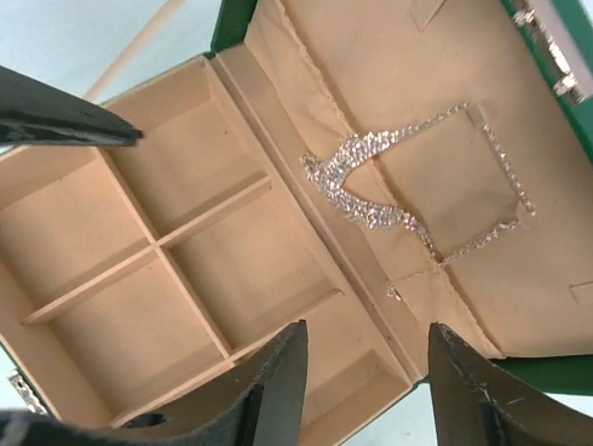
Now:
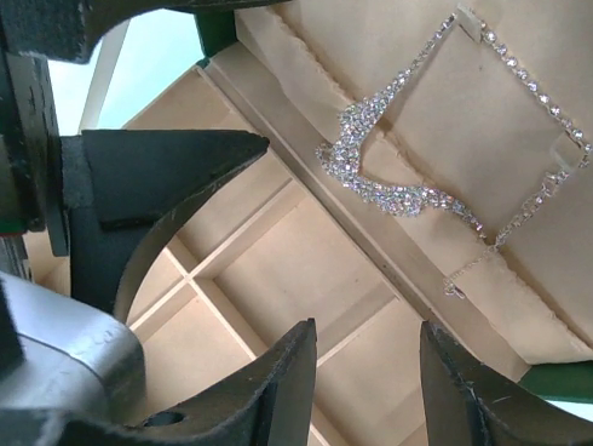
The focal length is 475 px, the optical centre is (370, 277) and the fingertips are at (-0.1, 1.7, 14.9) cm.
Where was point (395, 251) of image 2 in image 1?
[353, 254]
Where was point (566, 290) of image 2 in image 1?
[488, 305]
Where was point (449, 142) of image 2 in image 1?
[428, 183]
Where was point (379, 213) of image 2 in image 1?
[345, 220]
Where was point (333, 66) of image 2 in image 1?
[341, 98]
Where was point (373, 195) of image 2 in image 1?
[350, 206]
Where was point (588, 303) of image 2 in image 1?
[502, 316]
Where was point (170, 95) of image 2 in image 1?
[173, 76]
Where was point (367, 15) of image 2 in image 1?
[388, 75]
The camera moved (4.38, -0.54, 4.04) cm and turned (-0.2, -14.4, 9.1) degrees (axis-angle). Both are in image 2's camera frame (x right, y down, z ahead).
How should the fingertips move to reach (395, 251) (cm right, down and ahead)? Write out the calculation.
Same point in image 1: (353, 254)
Lens distortion: small
With the camera's turn undone = (353, 254) rotated by (0.2, 14.4, -9.1) degrees = (470, 245)
Parallax in x = 470 - 395 = 75 px
Pixels from centre = 470 - 370 = 100 px
Depth = (focal length * move right - pixels from centre * move ahead) / parallax = (475 * 4.38 - 100 * 4.04) / 75 = (2080.5 - 404) / 75 = 1676.5 / 75 = 22.4 cm
Right of the camera = (x - centre x) * depth / focal length = (395 - 370) * 22.4 / 475 = 1.2 cm
Down from the camera = (y - centre y) * depth / focal length = (251 - 277) * 22.4 / 475 = -1.2 cm
Offset = (right, down, depth) - fingertips = (1.2, -1.2, 22.4) - (-0.1, 1.7, 14.9) = (1.3, -2.9, 7.5) cm
Between the fingers? no
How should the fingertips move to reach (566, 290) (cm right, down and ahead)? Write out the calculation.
Same point in image 1: (488, 305)
Lens distortion: small
With the camera's turn undone = (488, 305) rotated by (0.2, 14.4, -9.1) degrees = (629, 275)
Parallax in x = 629 - 566 = 63 px
Pixels from centre = 629 - 370 = 259 px
Depth = (focal length * move right - pixels from centre * move ahead) / parallax = (475 * 4.38 - 259 * 4.04) / 63 = (2080.5 - 1046.36) / 63 = 1034.14 / 63 = 16.4 cm
Right of the camera = (x - centre x) * depth / focal length = (566 - 370) * 16.4 / 475 = 6.8 cm
Down from the camera = (y - centre y) * depth / focal length = (290 - 277) * 16.4 / 475 = 0.4 cm
Offset = (right, down, depth) - fingertips = (6.8, 0.4, 16.4) - (-0.1, 1.7, 14.9) = (6.9, -1.3, 1.5) cm
Between the fingers? no
